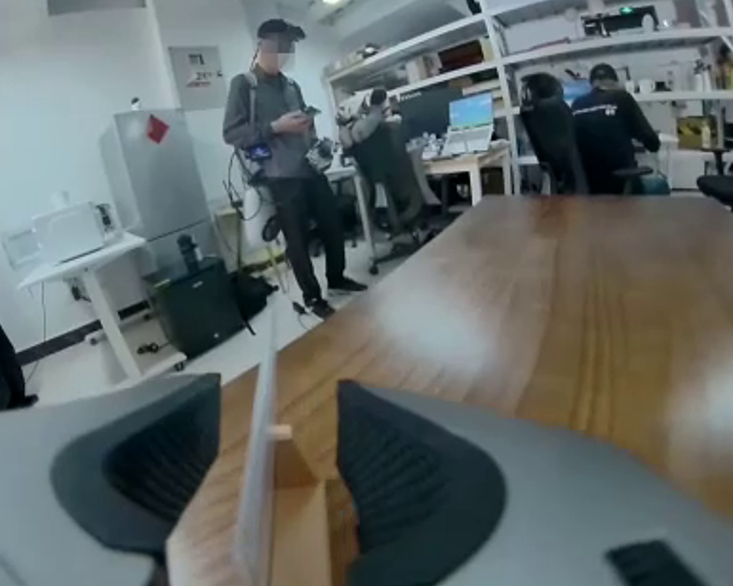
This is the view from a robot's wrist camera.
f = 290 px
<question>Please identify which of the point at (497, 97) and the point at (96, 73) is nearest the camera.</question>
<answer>The point at (96, 73)</answer>
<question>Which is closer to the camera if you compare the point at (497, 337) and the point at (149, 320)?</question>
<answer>The point at (497, 337)</answer>
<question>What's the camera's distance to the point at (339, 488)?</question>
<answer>18 cm</answer>
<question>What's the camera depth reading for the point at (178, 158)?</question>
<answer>144 cm</answer>
